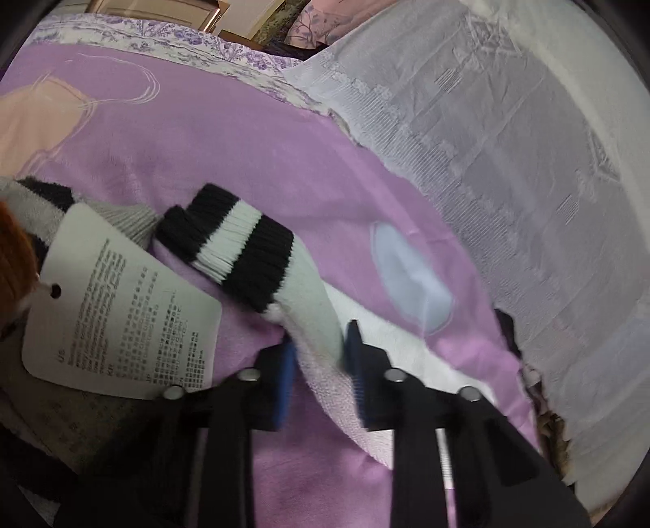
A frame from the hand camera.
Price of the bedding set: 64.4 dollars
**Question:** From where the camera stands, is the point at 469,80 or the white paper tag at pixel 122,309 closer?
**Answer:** The white paper tag at pixel 122,309, by the look of it.

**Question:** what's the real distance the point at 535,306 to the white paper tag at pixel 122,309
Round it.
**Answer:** Looks like 77 cm.

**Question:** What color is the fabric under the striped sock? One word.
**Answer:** Purple

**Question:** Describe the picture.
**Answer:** A black gripper reaches toward a white sock-like item with a black-and-white striped cuff on purple bedding, with a printed white tag to the left and pale sheer fabric to the right.

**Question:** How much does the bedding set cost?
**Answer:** The bedding set costs 64.4 dollars.

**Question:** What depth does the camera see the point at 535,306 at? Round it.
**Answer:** Close to 48 cm.

